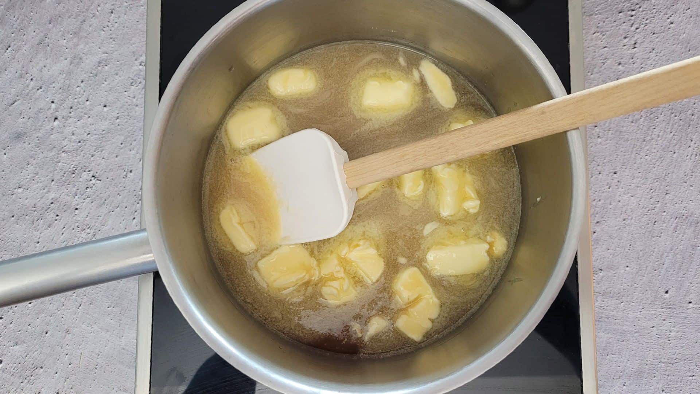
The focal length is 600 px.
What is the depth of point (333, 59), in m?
0.349
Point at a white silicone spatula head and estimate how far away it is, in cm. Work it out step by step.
Location: (308, 186)
Edge pixels: (295, 132), (322, 238)
Size in the image = √((322 − 295)² + (238 − 132)²) = 109 px
Actual size ≈ 5.8 cm
Distance from the camera = focal length × actual size / size in the image = 600 × 5.8 / 109 = 31.9 cm
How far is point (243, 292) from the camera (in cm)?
33.5
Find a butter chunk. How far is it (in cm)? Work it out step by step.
Location: (415, 304)
Edge pixels: (410, 267), (420, 340)
Size in the image = √((420 − 410)² + (340 − 267)²) = 74 px
Actual size ≈ 4.0 cm
Distance from the camera = focal length × actual size / size in the image = 600 × 4.0 / 74 = 32.4 cm
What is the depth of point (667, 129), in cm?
39.9
